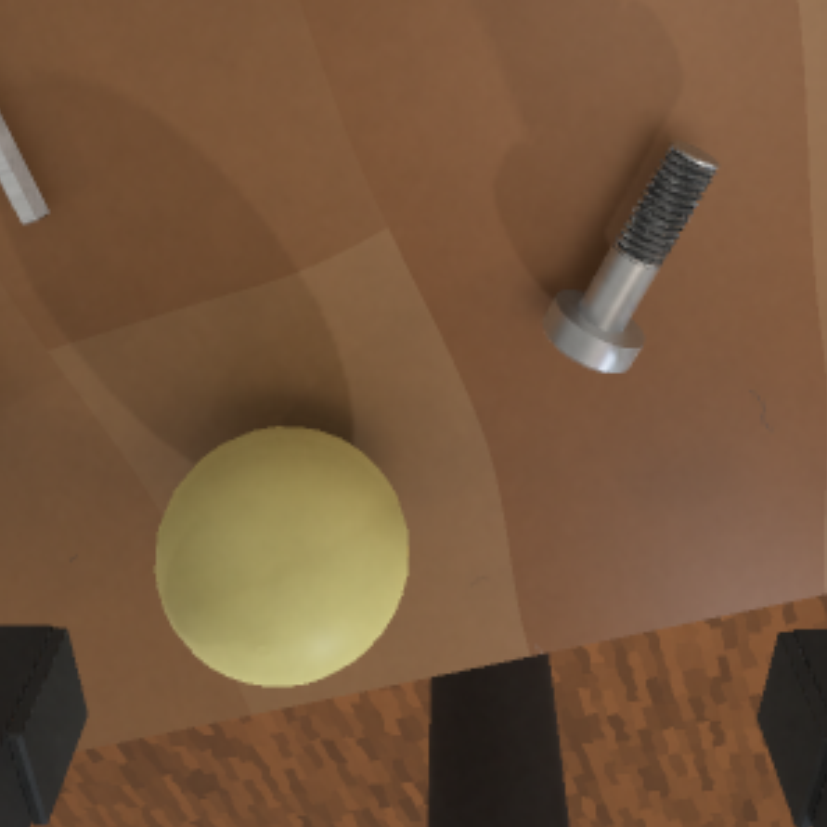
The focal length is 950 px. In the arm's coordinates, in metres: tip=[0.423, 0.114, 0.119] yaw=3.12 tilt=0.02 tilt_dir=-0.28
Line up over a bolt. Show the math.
Bolt: pixel (630, 268)
Spot straight below the gripper: (428, 485)
Offset right in the image ≈ 0.029 m
Offset up in the image ≈ 0.050 m
Image right, in the arm's axes = (cos(yaw), sin(yaw)) = (cos(3.12), sin(3.12)) = (-1.000, 0.022)
Image up, in the arm's axes = (-sin(yaw), cos(yaw)) = (-0.022, -1.000)
Move = offset right × image right + offset up × image up = 0.029 × (-1.000, 0.022) + 0.050 × (-0.022, -1.000) = (-0.030, -0.049) m
Goal = tip + move = (0.423, 0.114) + (-0.030, -0.049) = (0.393, 0.065) m
Length of the move = √((-0.030)² + (-0.049)²) = 0.057 m
Lined up before moving (within 0.02 m)? 0.057 ≥ 0.02, so no
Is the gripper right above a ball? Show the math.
Ball: pixel (282, 555)
Spot straight below the gripper: (428, 485)
Offset right in the image ≈ -0.020 m
Offset up in the image ≈ 0.016 m, after correcting for the viewing angle (in raw pixels, the point is below the landing spot)
Image right, in the arm's axes = (cos(yaw), sin(yaw)) = (cos(3.12), sin(3.12)) = (-1.000, 0.022)
Image up, in the arm's axes = (-sin(yaw), cos(yaw)) = (-0.022, -1.000)
Move = offset right × image right + offset up × image up = -0.020 × (-1.000, 0.022) + 0.016 × (-0.022, -1.000) = (0.020, -0.016) m
Goal = tip + move = (0.423, 0.114) + (0.020, -0.016) = (0.443, 0.098) m
Length of the move = √(0.020² + (-0.016)²) = 0.026 m
Lined up (within 0.02 m)? 0.026 ≥ 0.02, so no
